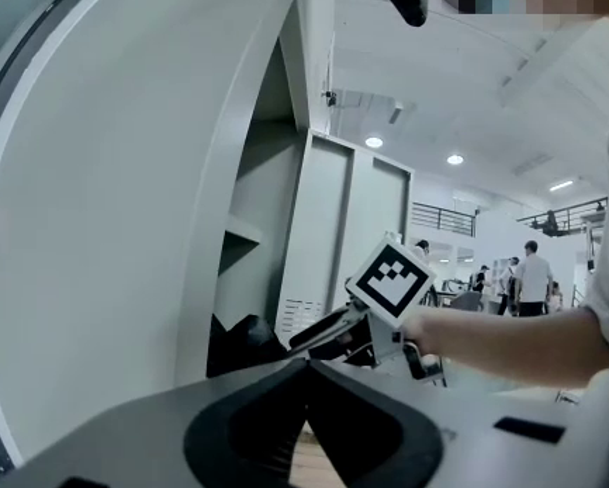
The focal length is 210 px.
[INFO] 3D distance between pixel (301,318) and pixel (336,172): 11 in
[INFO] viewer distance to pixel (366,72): 62 in
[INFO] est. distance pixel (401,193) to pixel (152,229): 18 in
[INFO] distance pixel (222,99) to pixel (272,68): 9 in
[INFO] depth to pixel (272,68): 10 in
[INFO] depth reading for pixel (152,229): 3 in
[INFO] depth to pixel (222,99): 4 in
